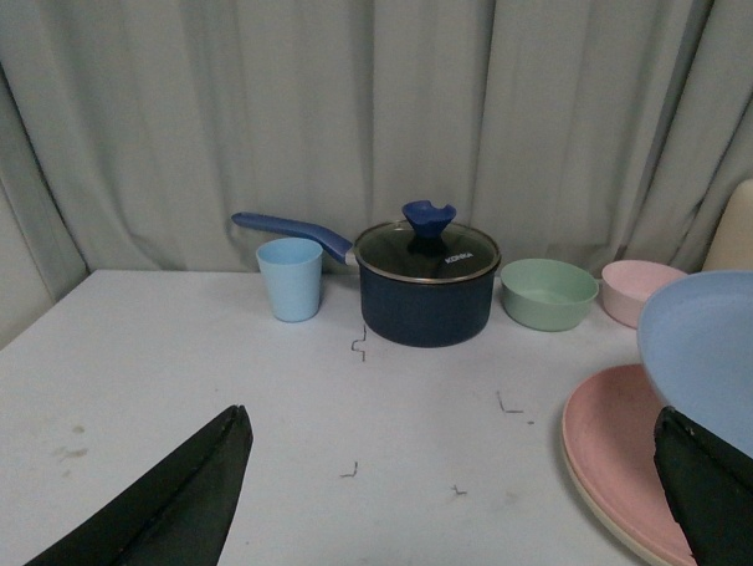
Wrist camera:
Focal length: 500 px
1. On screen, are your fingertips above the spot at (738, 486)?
Yes.
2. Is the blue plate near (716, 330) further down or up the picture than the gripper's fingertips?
The blue plate near (716, 330) is further up in the picture.
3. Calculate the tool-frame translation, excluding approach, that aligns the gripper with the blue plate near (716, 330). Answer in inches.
Aligning the claw with the blue plate near (716, 330) in gripper coordinates takes 9.6 in to the right and 5.6 in down.
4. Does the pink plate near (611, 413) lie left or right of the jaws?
The pink plate near (611, 413)? right.
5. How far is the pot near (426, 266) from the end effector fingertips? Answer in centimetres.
43.5 cm in a straight line.
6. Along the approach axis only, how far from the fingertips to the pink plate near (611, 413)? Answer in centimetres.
26.5 cm or so.
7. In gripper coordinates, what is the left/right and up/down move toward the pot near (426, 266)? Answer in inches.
The in-plane displacement from the gripper axis to the pot near (426, 266) amounts to 0.9 in to the right and 6.3 in down.
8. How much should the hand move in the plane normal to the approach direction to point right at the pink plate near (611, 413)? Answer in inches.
Aligning the claw with the pink plate near (611, 413) in the end effector's frame takes 7.4 in to the right and 9.5 in down.
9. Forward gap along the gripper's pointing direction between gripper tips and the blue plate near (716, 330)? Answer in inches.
9.8 in or so.
